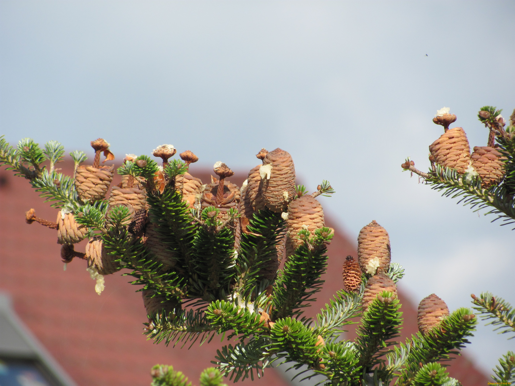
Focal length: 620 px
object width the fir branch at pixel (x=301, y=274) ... 0.06 m.
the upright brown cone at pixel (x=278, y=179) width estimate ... 0.05 m.
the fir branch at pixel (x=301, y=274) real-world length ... 0.14 m.
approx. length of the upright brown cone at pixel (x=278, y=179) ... 0.09 m.
